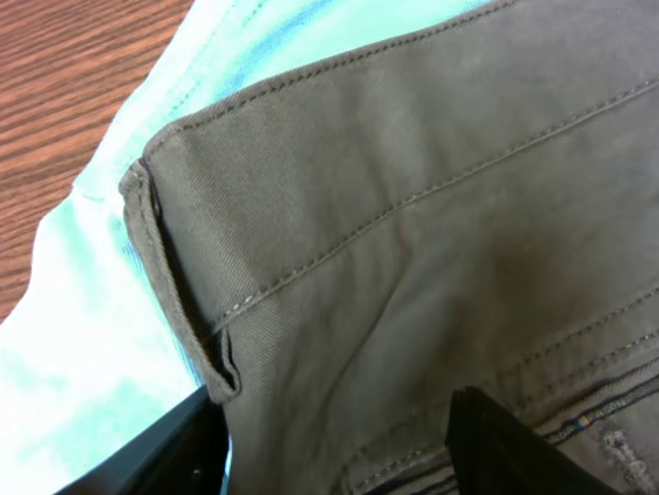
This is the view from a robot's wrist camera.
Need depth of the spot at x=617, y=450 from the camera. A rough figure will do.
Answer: Roughly 108mm
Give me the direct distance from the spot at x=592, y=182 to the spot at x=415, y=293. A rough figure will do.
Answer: Roughly 55mm
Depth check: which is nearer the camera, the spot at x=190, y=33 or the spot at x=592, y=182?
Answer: The spot at x=592, y=182
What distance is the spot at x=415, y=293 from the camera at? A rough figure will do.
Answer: Roughly 121mm
